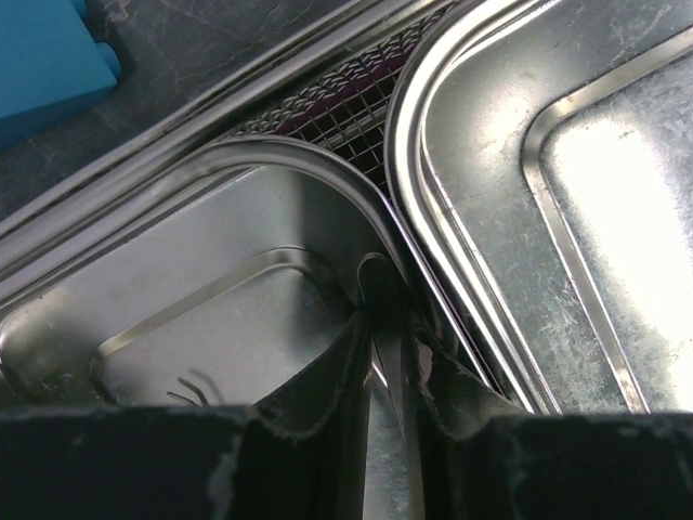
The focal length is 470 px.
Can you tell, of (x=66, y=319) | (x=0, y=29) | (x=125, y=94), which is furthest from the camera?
(x=66, y=319)

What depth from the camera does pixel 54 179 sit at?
6.08 inches

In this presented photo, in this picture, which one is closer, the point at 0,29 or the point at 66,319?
the point at 0,29

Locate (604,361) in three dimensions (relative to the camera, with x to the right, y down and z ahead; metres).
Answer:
(0.087, 0.034, 0.150)

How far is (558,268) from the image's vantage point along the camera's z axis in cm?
14.1

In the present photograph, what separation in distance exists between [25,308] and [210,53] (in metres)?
0.11

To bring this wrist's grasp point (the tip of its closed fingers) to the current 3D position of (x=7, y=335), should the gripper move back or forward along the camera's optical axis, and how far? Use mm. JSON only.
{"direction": "forward", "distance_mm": 22}

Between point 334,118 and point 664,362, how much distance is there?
13.5cm

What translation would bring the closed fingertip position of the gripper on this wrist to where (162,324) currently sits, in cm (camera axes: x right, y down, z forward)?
(-7.4, 0.3, 1.6)

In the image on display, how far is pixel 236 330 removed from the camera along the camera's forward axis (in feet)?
0.54

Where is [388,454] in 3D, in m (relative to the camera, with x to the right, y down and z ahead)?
(0.016, 0.072, 0.173)

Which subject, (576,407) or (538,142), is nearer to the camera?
(538,142)

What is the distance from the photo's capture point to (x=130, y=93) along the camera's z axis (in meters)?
0.14

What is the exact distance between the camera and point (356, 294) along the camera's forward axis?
155mm

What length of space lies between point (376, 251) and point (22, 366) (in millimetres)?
132

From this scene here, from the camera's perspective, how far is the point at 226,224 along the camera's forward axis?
15.0 centimetres

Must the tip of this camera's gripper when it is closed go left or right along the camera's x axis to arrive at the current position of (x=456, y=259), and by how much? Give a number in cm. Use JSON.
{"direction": "right", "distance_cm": 2.0}

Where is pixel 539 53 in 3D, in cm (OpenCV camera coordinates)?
(5.2, -5.6, 12.2)

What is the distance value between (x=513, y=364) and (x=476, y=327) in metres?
0.02

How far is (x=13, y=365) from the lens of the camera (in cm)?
17.4

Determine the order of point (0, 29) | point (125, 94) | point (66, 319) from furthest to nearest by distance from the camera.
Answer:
1. point (66, 319)
2. point (125, 94)
3. point (0, 29)

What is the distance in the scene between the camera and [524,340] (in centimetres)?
15.0

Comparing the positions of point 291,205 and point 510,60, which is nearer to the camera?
point 510,60

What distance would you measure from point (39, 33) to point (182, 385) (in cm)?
11.3

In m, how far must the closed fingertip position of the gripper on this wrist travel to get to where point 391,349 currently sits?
0.01

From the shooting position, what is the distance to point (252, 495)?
0.123 ft

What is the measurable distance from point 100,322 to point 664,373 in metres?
0.19
